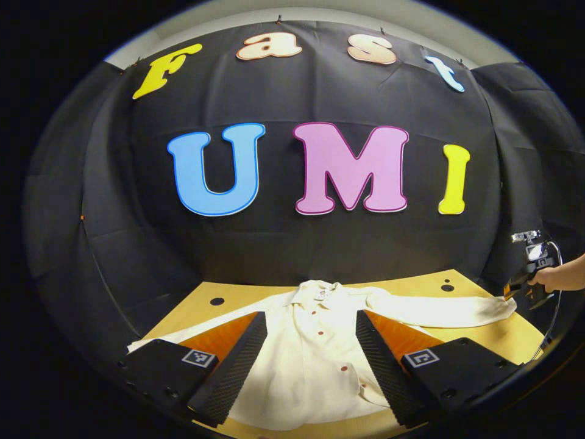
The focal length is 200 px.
<question>Looking at this photo, is the spot at column 245, row 149 or the spot at column 242, row 280 farther from where the picture was taken? Tell me briefly.</question>
<answer>The spot at column 242, row 280 sits farther back.</answer>
<question>What depth would a depth sensor at the camera report for the spot at column 342, row 286? Tell me briefly.</question>
<answer>About 0.653 metres from the camera.</answer>
<question>How far is the spot at column 339, row 129 from where the picture was taken? Tell me briefly.</question>
<answer>0.501 metres.</answer>
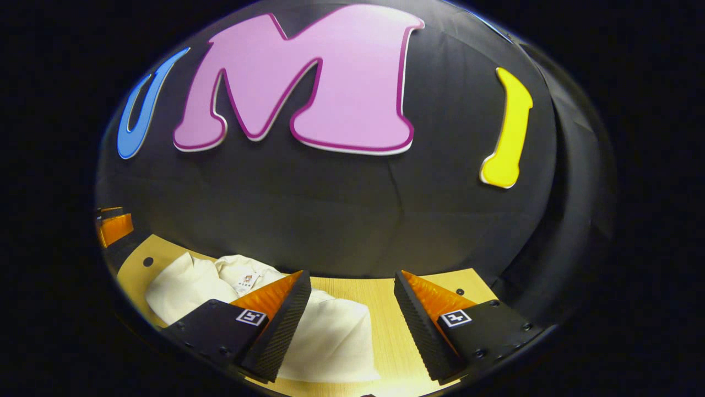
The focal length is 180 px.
<question>Looking at this photo, is the spot at column 426, row 121 or the spot at column 358, row 275 farther from where the picture was taken? Tell me briefly.</question>
<answer>The spot at column 358, row 275 sits farther back.</answer>
<question>What depth would a depth sensor at the camera report for the spot at column 488, row 134? Tell me briefly.</question>
<answer>About 0.228 metres from the camera.</answer>
<question>How far is the spot at column 262, row 130 from where the picture was taken? Tell me briefly.</question>
<answer>0.186 metres.</answer>
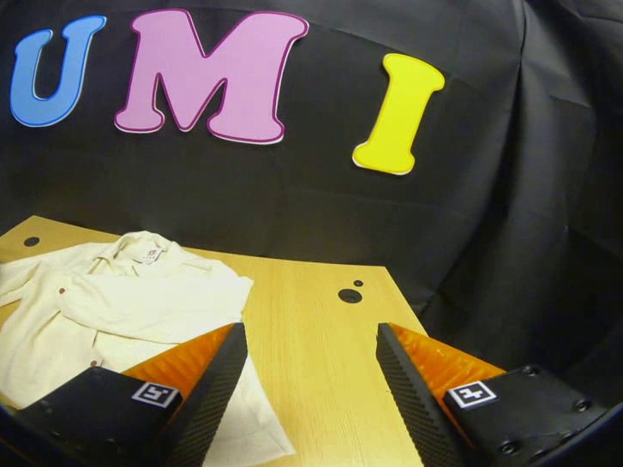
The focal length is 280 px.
<question>Looking at this photo, is the spot at column 468, row 218 or the spot at column 377, row 73 farther from where the picture was taken? Tell me briefly.</question>
<answer>The spot at column 468, row 218 sits farther back.</answer>
<question>What depth would a depth sensor at the camera report for the spot at column 311, row 71? Tell me briefly.</question>
<answer>About 0.445 metres from the camera.</answer>
<question>How far is the spot at column 125, row 266 from where the picture was taken? Tell me briefly.</question>
<answer>0.488 metres.</answer>
